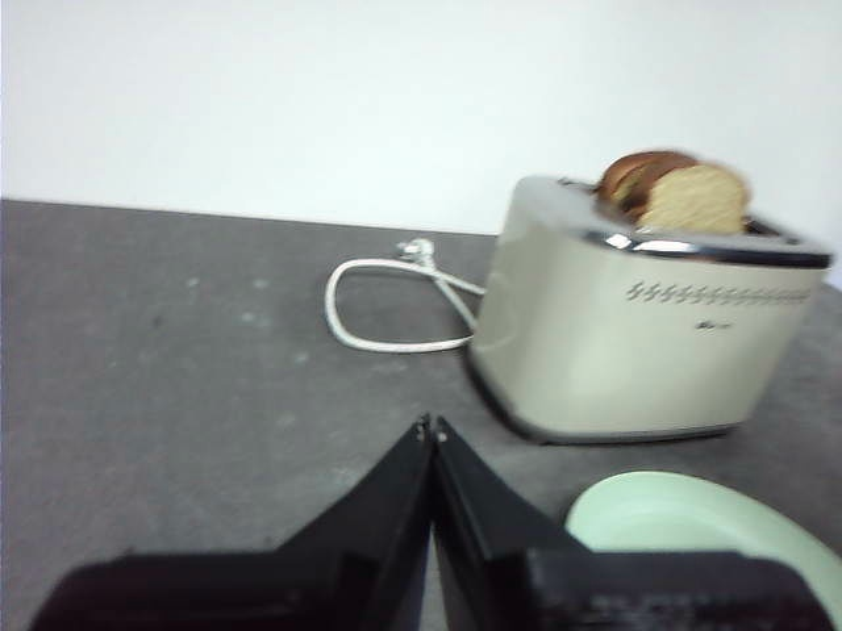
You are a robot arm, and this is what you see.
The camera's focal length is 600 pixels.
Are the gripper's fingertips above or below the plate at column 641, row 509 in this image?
Above
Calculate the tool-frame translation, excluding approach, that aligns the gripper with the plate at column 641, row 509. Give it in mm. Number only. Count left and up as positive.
[-148, -204]
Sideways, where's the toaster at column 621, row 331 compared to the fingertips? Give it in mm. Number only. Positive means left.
-134
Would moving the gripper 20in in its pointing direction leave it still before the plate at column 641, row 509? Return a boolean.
False
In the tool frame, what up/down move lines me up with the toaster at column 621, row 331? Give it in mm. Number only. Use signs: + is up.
-86
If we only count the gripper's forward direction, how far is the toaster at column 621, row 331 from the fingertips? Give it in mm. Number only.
276
